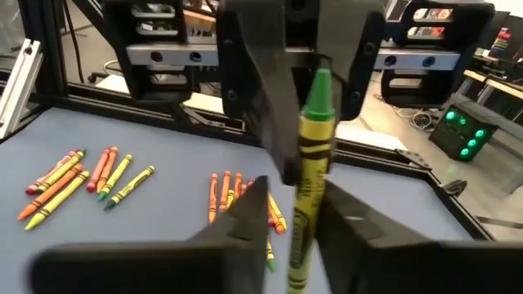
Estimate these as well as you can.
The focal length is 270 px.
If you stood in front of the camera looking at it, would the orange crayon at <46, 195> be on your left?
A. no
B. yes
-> A
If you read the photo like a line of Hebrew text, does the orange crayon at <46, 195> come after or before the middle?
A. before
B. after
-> B
